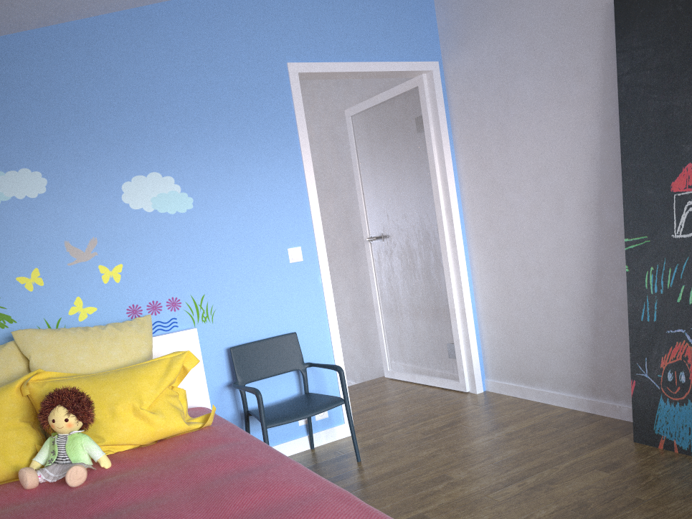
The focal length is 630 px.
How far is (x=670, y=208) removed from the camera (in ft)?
8.84

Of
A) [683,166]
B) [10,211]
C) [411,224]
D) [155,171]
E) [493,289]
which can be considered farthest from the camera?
[411,224]

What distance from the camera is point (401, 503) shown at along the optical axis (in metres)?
2.62

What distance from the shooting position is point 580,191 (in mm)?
3256

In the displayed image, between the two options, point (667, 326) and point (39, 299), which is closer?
point (667, 326)

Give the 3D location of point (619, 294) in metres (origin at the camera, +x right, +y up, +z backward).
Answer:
(1.36, -0.17, -3.13)

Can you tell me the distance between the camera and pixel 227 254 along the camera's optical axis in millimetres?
3347

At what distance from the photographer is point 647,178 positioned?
279cm

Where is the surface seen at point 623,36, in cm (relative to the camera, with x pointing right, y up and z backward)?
(123, 99, -287)

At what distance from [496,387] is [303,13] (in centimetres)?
253

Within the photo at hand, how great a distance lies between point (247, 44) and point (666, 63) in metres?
2.03

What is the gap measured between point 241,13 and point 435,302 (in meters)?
2.14

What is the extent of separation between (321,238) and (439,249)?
95cm

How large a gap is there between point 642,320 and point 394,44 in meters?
2.15

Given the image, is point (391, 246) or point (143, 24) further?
point (391, 246)

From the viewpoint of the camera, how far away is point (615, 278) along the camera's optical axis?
314cm

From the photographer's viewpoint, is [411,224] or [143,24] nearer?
[143,24]

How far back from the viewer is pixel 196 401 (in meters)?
3.15

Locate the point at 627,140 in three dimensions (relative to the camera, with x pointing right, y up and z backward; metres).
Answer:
(1.26, 0.53, -2.87)

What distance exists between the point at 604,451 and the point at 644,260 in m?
0.88

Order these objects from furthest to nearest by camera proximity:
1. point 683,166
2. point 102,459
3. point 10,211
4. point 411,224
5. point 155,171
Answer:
point 411,224, point 155,171, point 10,211, point 683,166, point 102,459

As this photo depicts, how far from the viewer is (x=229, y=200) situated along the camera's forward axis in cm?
336

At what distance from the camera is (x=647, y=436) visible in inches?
111
